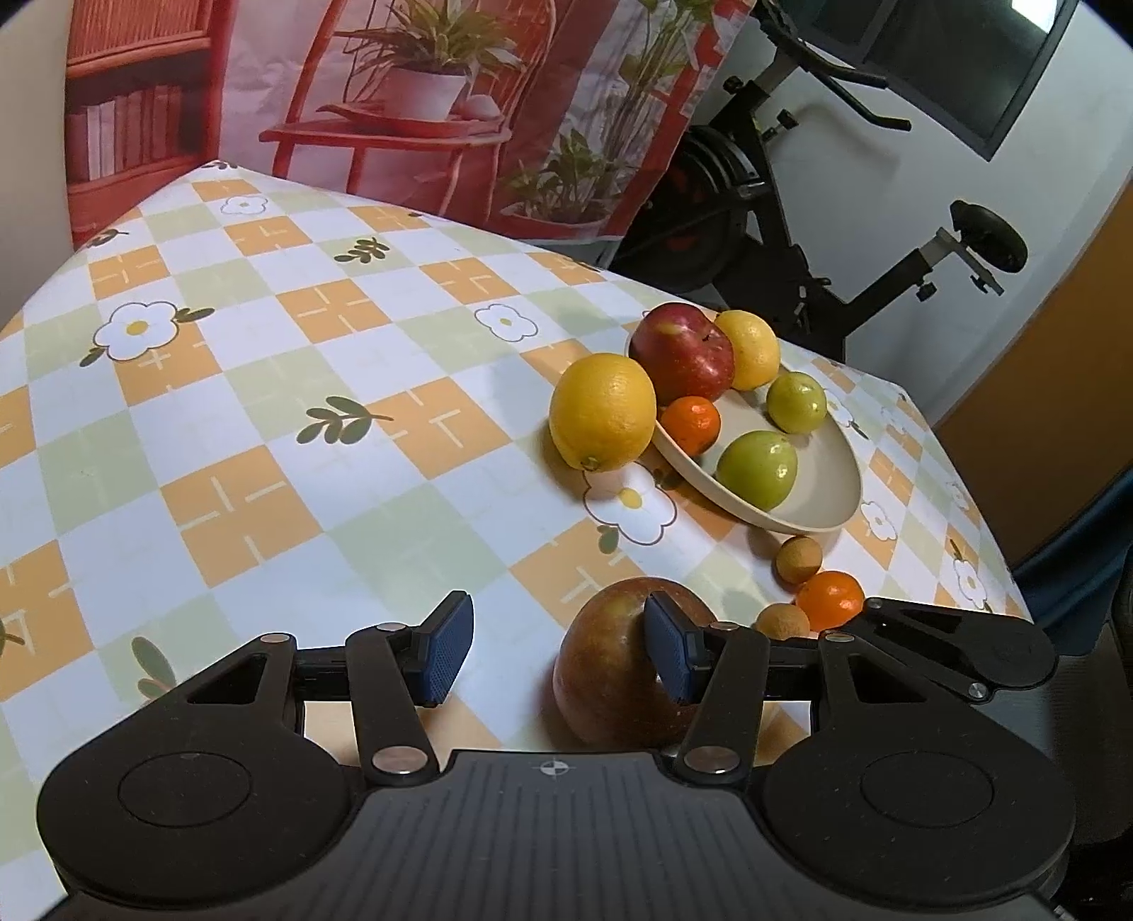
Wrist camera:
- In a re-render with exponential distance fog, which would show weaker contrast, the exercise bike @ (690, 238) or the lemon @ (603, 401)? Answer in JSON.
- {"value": "the exercise bike"}
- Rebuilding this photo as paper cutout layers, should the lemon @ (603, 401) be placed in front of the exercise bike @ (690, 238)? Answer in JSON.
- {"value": "yes"}
